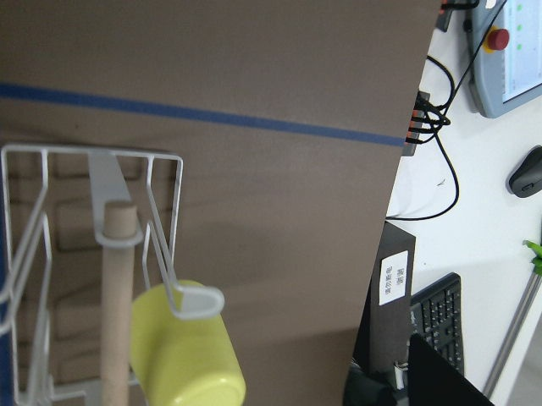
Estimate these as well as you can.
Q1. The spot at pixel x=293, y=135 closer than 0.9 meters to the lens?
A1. Yep.

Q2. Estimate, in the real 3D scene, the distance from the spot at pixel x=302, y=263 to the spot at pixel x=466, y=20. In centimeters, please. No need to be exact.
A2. Roughly 43 centimeters.

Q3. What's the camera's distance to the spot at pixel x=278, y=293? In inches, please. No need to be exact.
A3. Maybe 17 inches.

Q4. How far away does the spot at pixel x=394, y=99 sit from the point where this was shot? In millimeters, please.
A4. 444 millimeters or so.

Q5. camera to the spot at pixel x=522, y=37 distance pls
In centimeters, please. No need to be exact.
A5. Roughly 59 centimeters.

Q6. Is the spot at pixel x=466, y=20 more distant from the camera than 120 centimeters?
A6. Nope.

